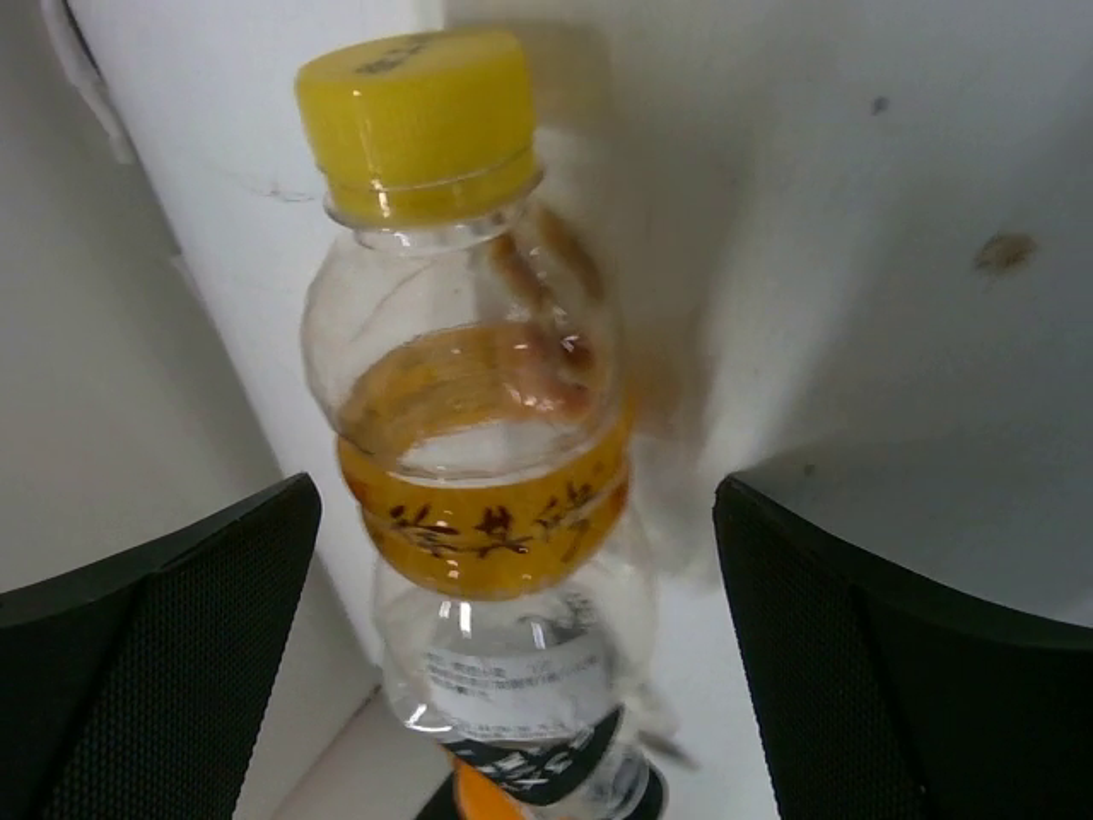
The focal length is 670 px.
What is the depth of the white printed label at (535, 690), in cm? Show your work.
Real span ≈ 3.7 cm
Edges: (432, 700), (609, 683)
Span in pixels = √((609 - 432)² + (700 - 683)²) = 178 px
Depth = focal length × real span / span in pixels = 670 × 3.7 / 178 = 13.9 cm
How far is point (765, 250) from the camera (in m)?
0.10
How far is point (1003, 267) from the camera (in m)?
0.09
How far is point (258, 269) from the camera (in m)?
0.21
